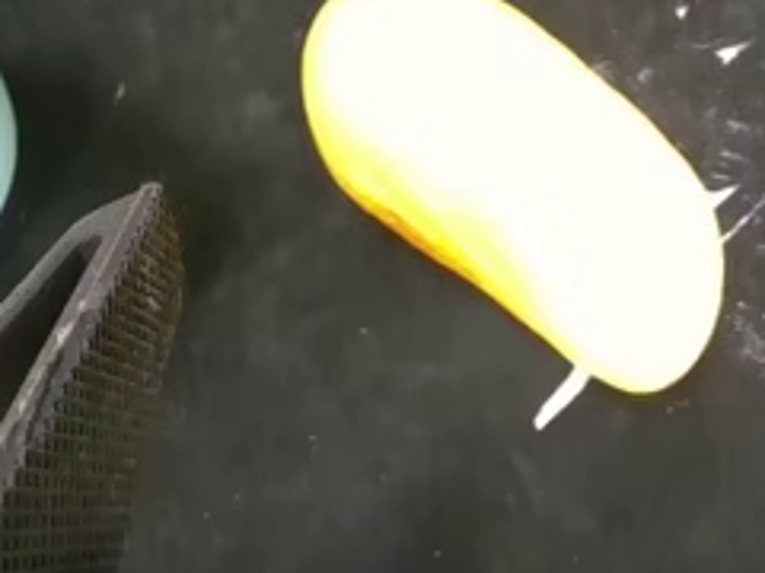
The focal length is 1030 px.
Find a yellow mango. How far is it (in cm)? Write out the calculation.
Pixel: (482, 144)
Edge pixels: (315, 16), (715, 311)
Apparent span = sqrt((715 - 315)^2 + (311 - 16)^2) = 497 px
True span ≈ 11.5 cm
Distance = focal length * true span / apparent span = 1030 * 11.5 / 497 = 23.8 cm
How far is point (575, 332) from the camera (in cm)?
23.7
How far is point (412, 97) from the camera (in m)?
0.226
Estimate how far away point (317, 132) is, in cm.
23.7
